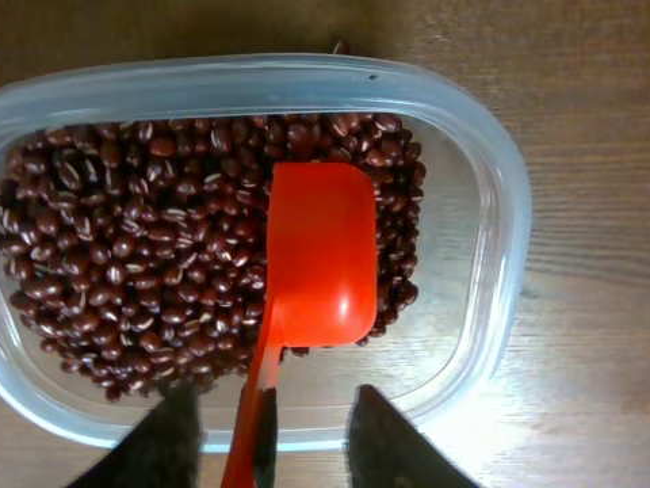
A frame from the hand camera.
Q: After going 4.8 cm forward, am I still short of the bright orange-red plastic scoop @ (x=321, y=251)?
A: No.
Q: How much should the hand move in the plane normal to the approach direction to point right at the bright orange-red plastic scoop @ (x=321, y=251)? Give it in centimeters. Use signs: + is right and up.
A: +1.1, +2.0
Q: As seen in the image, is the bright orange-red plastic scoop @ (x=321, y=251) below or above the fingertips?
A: Above.
